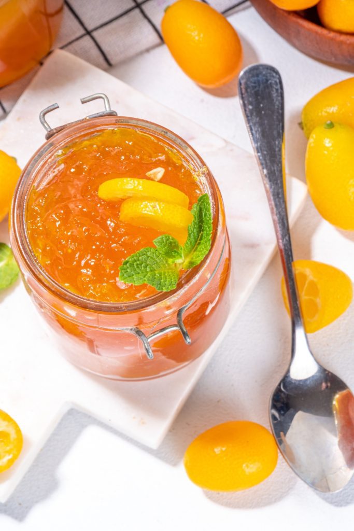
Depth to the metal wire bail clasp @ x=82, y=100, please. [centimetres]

approximately 37.7cm

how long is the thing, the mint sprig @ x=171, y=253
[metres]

approximately 0.033m

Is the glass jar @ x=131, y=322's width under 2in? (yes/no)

no

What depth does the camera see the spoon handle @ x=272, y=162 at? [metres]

approximately 0.416m

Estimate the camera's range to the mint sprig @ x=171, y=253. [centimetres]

approximately 34.0cm

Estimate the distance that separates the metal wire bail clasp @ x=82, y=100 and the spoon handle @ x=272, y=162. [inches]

approximately 3.2in

